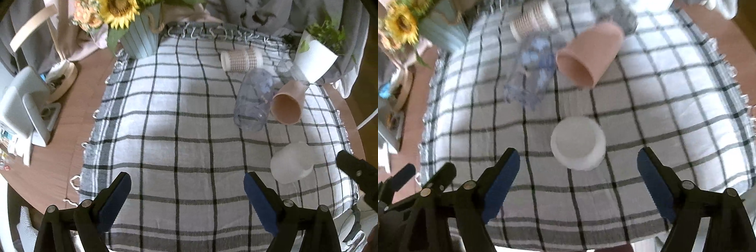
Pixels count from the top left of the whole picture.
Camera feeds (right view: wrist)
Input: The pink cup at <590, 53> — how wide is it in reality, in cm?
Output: Best guess: 6.7 cm.
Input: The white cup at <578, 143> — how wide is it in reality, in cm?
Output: Best guess: 6.2 cm.
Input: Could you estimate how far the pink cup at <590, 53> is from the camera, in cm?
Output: The pink cup at <590, 53> sits about 23.1 cm away.
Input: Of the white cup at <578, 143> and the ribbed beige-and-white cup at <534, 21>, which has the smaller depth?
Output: the white cup
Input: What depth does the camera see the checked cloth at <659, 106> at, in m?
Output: It's about 0.250 m away.
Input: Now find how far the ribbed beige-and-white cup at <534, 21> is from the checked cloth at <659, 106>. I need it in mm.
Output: My estimate is 276 mm.
